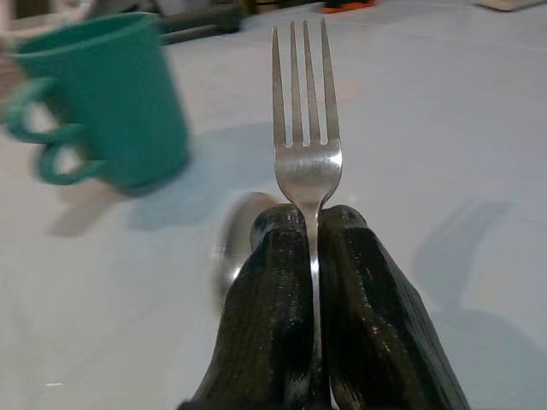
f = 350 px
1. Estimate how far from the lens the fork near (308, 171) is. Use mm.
109
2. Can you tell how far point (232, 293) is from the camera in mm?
69
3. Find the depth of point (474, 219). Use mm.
160
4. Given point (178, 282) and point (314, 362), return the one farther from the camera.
point (178, 282)
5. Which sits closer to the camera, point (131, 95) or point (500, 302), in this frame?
point (500, 302)
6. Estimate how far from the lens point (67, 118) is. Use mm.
174
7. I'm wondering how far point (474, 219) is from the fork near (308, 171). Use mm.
98
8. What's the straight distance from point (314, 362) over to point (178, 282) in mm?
104
